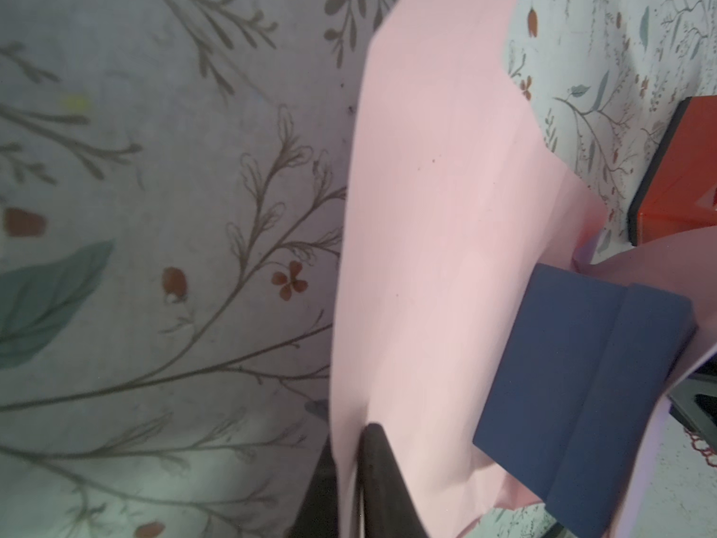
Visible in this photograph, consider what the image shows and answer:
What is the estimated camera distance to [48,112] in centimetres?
6.2

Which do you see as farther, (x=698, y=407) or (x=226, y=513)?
(x=698, y=407)

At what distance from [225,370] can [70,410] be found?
0.04m

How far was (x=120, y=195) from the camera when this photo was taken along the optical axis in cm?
7.2

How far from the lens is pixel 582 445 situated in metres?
0.18

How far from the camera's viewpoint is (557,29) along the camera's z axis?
161mm

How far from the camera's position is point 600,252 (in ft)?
0.99

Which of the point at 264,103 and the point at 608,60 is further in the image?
the point at 608,60

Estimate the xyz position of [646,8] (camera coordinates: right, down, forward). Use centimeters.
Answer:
(20.9, -17.6, 22.5)

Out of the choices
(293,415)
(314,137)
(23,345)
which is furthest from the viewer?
(293,415)

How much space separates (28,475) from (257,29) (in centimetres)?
11.4

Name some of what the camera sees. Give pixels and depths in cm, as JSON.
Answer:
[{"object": "navy gift box", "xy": [581, 397], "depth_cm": 18.3}]

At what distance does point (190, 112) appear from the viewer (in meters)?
0.08

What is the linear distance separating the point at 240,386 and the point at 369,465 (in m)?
0.05

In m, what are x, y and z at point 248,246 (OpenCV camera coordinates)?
(-0.032, -0.006, 0.092)

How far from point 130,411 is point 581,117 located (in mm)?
269

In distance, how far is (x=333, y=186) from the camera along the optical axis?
0.10 meters

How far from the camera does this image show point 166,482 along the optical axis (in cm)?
9.7
